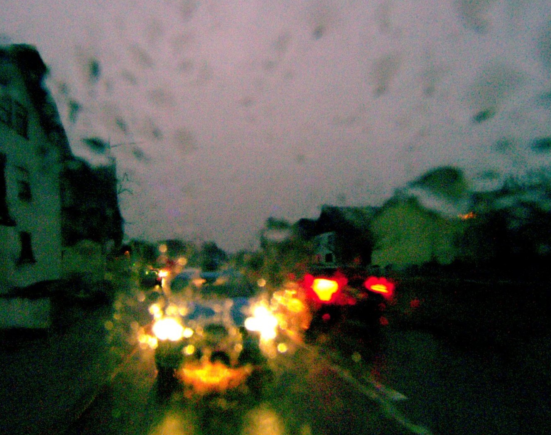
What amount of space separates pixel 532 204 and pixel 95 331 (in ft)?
109

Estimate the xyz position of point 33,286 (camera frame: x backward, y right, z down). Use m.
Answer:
(-15.61, -11.04, 3.06)

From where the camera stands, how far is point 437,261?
3960 centimetres

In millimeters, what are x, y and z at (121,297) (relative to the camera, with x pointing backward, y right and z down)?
(-20763, -9072, 4620)

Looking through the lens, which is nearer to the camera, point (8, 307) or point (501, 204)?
point (8, 307)

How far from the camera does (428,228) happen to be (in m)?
39.6

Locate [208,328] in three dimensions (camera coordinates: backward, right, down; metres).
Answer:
(-5.06, -0.94, 1.55)

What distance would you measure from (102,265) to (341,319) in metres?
24.6

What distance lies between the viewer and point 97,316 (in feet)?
39.9

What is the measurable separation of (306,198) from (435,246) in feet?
86.7

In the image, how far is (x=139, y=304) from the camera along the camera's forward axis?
56.7 feet

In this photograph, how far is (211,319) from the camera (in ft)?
17.4

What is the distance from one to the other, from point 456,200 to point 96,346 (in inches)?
1543

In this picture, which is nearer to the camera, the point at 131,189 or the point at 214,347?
the point at 214,347

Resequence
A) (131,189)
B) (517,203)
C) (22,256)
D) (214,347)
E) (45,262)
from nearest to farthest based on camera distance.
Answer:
(214,347)
(22,256)
(45,262)
(131,189)
(517,203)

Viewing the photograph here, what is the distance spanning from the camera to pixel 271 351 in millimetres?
5318

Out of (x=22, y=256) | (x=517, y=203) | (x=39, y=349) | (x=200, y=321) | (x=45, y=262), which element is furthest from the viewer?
(x=517, y=203)

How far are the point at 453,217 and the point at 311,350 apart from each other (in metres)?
36.3

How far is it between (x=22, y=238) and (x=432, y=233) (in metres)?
35.4

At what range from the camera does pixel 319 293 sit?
8006 millimetres

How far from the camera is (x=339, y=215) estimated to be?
58.6 m

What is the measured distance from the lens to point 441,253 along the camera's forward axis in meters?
39.1

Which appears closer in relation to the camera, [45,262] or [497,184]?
[45,262]
